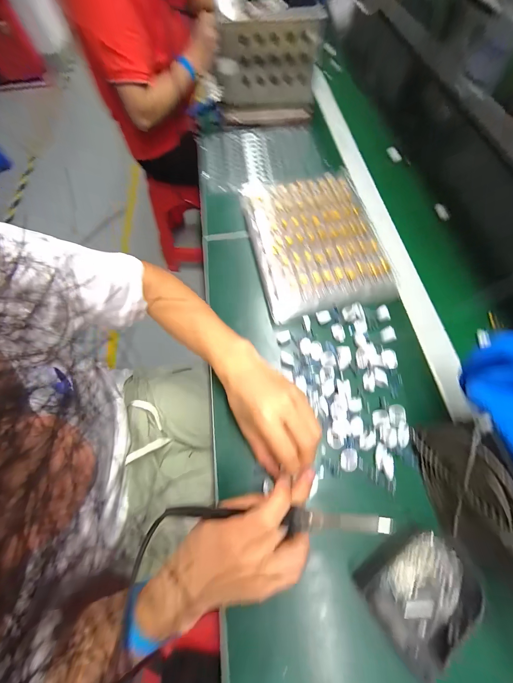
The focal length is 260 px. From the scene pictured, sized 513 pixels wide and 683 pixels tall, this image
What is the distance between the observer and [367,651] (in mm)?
332

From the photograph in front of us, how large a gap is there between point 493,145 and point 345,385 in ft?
2.575

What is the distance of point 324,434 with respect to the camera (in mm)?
314

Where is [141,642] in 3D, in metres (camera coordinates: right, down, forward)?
(-0.108, 0.283, 0.243)

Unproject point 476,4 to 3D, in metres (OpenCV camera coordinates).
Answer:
(0.832, -1.275, 0.970)

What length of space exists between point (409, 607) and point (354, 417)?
17.4 centimetres

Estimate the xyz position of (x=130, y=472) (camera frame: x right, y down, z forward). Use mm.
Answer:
(-207, 216, 423)

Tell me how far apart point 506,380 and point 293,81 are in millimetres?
690

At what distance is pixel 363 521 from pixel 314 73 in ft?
2.601

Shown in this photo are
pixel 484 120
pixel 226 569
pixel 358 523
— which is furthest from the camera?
pixel 484 120

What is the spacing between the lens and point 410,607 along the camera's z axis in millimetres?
241

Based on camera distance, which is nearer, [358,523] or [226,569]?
[358,523]

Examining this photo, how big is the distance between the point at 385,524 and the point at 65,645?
1.219ft

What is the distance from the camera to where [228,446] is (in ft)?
1.054

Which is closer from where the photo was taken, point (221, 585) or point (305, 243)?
point (221, 585)

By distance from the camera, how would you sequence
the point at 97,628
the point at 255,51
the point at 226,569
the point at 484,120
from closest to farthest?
the point at 226,569
the point at 97,628
the point at 255,51
the point at 484,120

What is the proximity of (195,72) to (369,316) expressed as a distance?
2.541 feet

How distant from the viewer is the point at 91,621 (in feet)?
0.984

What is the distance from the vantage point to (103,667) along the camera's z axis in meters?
0.271

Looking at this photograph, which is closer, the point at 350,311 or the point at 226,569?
the point at 226,569

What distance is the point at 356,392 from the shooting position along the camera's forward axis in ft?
1.108

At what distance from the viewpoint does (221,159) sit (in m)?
0.653

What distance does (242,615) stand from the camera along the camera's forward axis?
1.254ft
